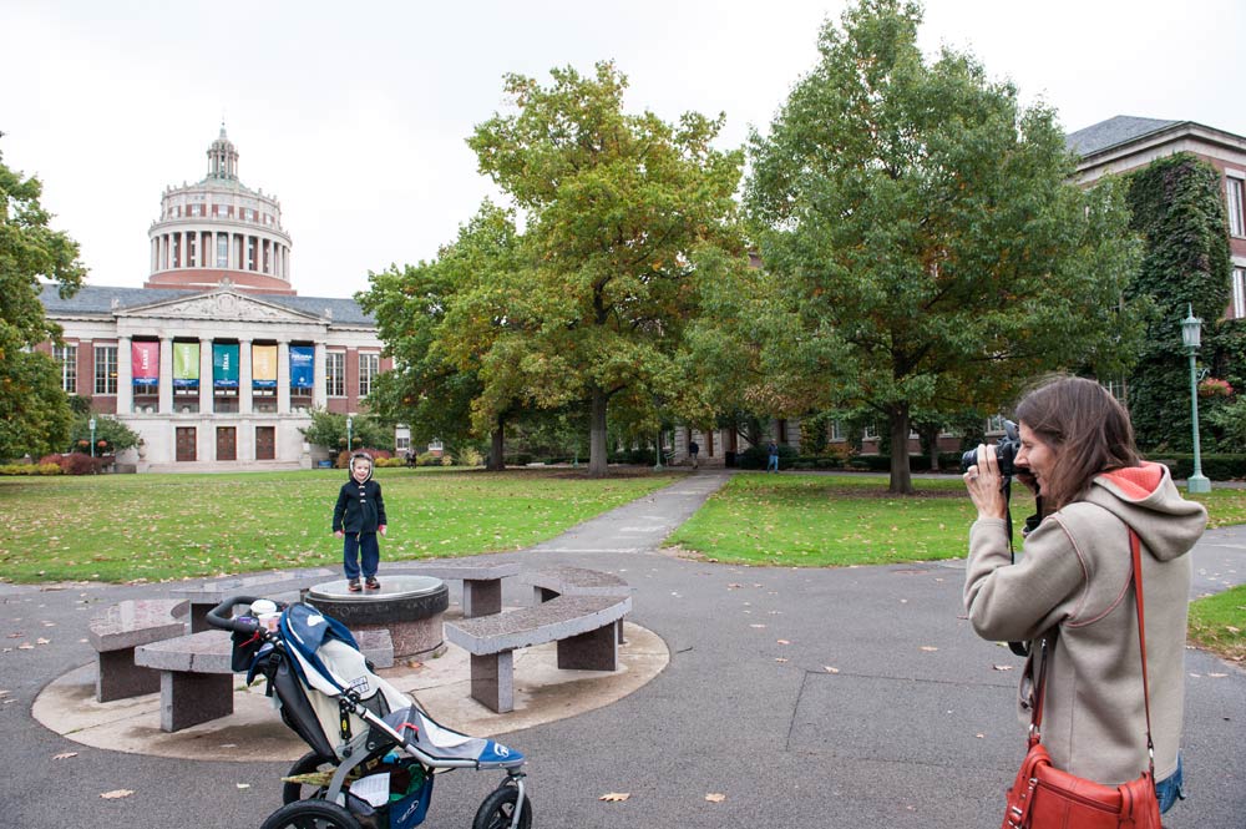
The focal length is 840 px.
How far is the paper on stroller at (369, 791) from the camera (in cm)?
335.7
